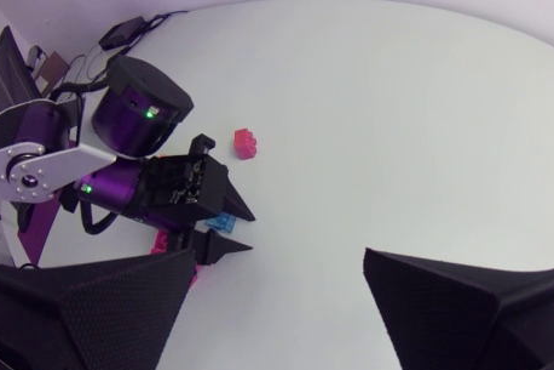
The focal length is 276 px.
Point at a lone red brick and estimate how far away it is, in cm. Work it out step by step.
Pixel: (243, 143)
Edge pixels: (244, 128), (244, 159)
Size in pixels = 159 - 128 = 31 px
Physical size ≈ 4.3 cm
Depth = focal length × physical size / size in pixels = 276 × 4.3 / 31 = 38.3 cm
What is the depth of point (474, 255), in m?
0.25
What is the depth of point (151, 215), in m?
0.22
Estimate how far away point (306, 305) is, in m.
0.28
